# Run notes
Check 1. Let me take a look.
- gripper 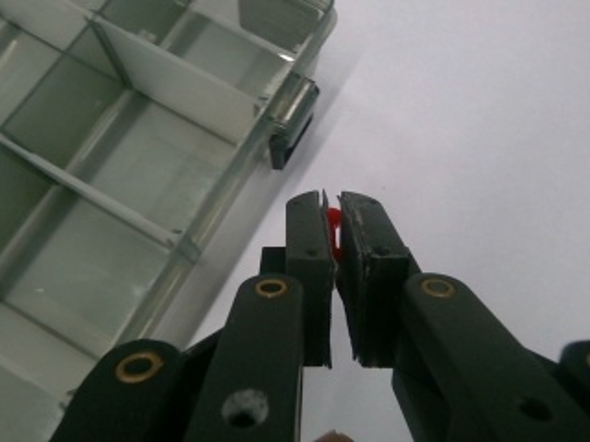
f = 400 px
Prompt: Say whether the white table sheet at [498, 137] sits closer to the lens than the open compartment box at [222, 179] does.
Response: No

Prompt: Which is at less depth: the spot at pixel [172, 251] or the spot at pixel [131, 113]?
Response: The spot at pixel [172, 251]

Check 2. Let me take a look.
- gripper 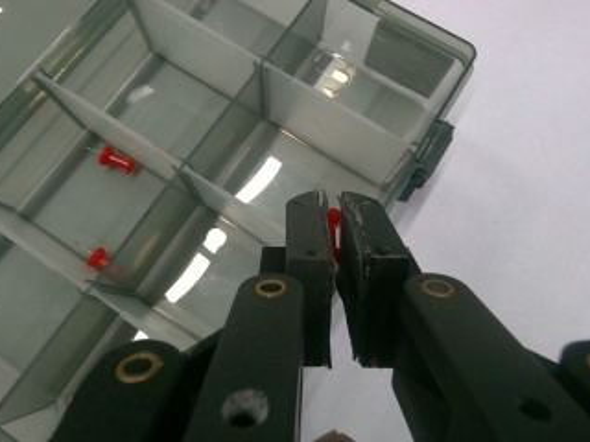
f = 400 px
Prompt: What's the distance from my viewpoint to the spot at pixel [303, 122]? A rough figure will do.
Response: About 166 mm

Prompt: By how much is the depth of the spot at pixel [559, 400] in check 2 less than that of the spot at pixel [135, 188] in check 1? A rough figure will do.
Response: 108 mm

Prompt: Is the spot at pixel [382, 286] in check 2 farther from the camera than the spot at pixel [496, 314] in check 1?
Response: No

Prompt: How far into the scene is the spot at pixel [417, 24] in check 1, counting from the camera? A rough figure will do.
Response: About 188 mm

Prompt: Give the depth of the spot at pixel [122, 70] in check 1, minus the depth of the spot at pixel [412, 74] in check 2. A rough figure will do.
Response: -26 mm

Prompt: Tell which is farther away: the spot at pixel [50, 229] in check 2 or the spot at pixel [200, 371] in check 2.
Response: The spot at pixel [50, 229] in check 2

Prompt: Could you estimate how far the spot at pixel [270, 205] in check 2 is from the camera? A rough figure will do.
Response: About 174 mm

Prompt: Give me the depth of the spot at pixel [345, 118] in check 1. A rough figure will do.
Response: About 174 mm

